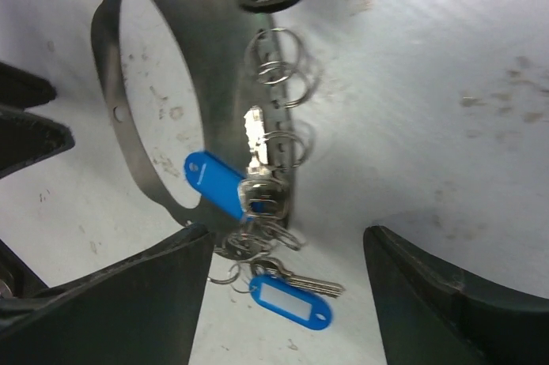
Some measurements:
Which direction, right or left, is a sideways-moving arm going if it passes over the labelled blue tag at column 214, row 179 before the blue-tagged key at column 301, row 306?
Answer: right
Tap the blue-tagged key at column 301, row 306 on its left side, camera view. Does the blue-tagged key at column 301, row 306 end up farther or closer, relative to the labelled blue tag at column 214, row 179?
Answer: farther
